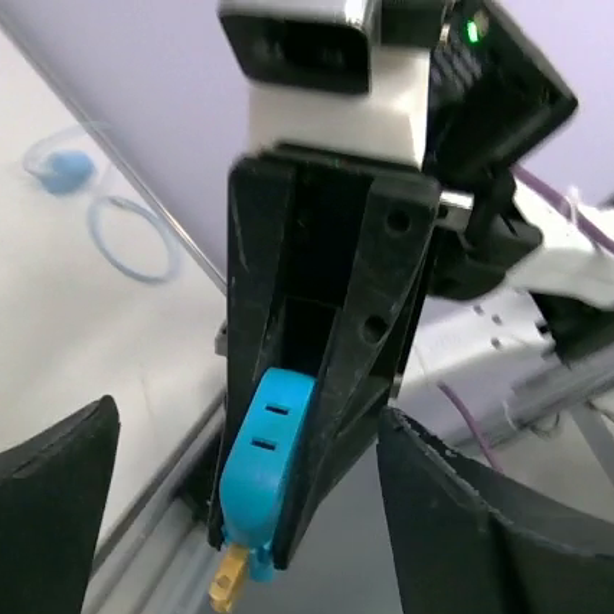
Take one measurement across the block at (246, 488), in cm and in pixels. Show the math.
Real size ≈ 2.0 cm
Edges: (219, 483), (284, 497)
Apparent size = √((284 − 219)² + (497 − 483)²) = 66 px
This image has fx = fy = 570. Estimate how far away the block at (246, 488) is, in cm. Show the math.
Depth = focal length × real size ÷ apparent size = 570 × 2.0 ÷ 66 = 17.3 cm
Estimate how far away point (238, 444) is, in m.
0.175
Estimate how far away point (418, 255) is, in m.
0.177
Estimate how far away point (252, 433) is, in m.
0.175
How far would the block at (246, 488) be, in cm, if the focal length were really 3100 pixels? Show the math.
Depth = focal length × real size ÷ apparent size = 3100 × 2.0 ÷ 66 = 93.9 cm
